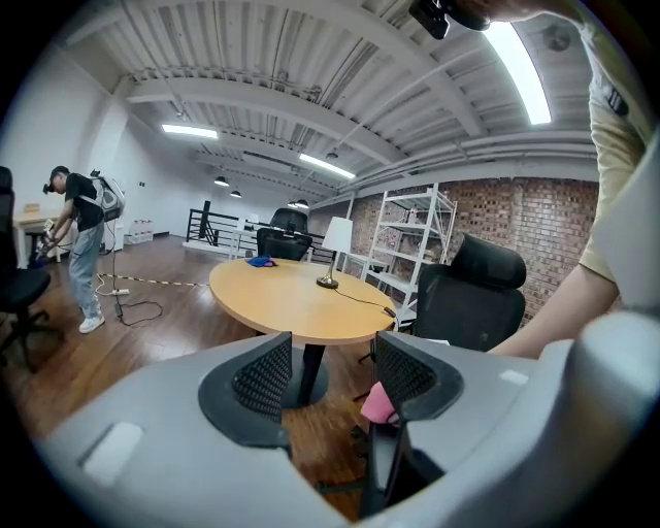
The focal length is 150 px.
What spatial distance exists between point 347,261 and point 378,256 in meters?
0.713

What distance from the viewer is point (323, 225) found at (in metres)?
5.906

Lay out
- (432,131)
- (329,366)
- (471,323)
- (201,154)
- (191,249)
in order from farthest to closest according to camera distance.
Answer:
1. (201,154)
2. (191,249)
3. (432,131)
4. (329,366)
5. (471,323)

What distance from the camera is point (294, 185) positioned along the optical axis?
195.20 inches

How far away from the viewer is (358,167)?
3.629m

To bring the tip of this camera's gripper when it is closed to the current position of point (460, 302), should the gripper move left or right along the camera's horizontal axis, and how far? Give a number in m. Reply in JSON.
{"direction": "right", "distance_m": 0.436}

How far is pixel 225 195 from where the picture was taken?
14.367 feet

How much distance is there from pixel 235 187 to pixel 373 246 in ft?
16.085

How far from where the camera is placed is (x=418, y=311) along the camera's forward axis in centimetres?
45.6

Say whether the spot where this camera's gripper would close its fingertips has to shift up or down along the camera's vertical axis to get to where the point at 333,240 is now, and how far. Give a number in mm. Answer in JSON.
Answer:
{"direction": "up", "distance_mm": 146}

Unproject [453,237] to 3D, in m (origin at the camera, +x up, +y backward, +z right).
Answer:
(0.309, -1.878, 1.732)

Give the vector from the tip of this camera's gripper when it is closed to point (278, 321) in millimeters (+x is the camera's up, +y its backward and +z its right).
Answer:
(-125, -306, -159)

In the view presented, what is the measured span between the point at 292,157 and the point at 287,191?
71.16 inches

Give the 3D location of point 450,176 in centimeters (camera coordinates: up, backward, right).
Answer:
(130.8, -193.5, 187.3)

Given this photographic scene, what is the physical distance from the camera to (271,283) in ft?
2.260

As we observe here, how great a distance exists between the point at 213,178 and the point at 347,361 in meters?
6.085

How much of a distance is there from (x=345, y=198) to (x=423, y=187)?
8.829 feet

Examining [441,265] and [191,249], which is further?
[191,249]

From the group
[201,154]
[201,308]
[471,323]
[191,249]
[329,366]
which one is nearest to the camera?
[471,323]

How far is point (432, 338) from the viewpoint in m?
0.428

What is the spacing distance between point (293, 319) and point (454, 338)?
542 millimetres

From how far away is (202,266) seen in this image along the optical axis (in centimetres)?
225.6

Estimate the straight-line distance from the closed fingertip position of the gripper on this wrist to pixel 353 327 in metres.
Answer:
0.418

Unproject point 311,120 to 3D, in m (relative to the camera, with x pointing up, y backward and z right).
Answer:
(1.998, -1.775, -0.283)

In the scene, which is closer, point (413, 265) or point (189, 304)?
point (189, 304)

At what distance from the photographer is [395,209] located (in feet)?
9.892

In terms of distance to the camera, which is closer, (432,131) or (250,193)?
(432,131)
